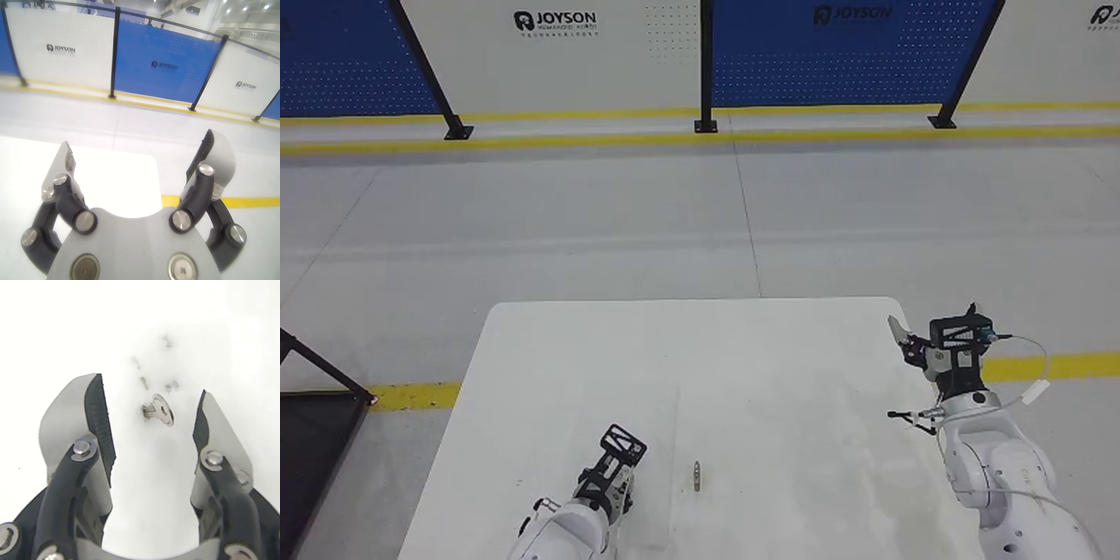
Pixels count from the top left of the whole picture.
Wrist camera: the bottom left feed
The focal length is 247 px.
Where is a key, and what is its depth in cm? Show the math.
Pixel: (158, 409)
Edges: (150, 403), (172, 425)
Size in the image = √((172 − 150)² + (425 − 403)²) = 31 px
Actual size ≈ 1.9 cm
Depth = focal length × actual size / size in the image = 247 × 1.9 / 31 = 15.1 cm
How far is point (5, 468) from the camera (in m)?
0.190
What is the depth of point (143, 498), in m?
0.160
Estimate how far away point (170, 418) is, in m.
0.148
